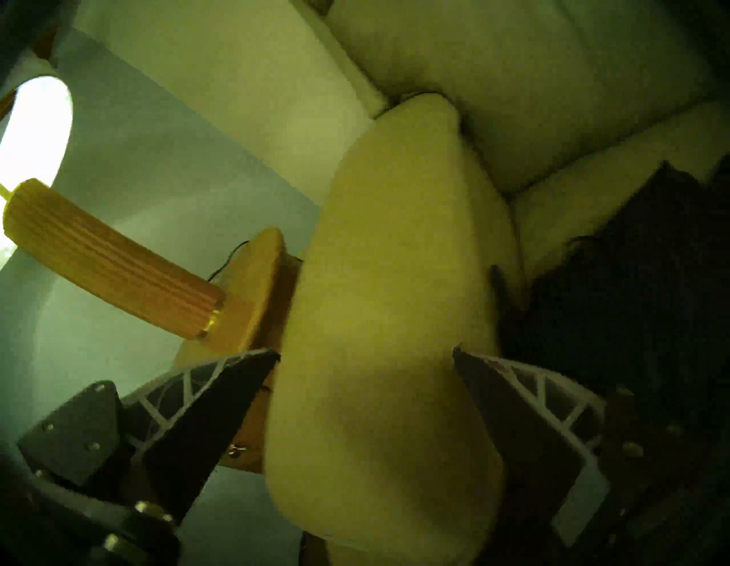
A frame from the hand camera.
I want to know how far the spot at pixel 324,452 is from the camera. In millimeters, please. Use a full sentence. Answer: From the lens, the spot at pixel 324,452 is about 144 mm away.
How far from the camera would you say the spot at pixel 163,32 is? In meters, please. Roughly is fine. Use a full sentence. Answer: In camera coordinates, the spot at pixel 163,32 has a depth of 0.74 m.
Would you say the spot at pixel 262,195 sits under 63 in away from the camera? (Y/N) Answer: Y
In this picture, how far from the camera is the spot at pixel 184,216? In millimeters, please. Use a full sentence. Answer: The z-distance from the camera to the spot at pixel 184,216 is 894 mm.
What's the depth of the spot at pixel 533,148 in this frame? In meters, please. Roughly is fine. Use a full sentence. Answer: The estimated depth of the spot at pixel 533,148 from the camera is 0.32 m.
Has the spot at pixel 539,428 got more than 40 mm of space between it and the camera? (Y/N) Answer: Y
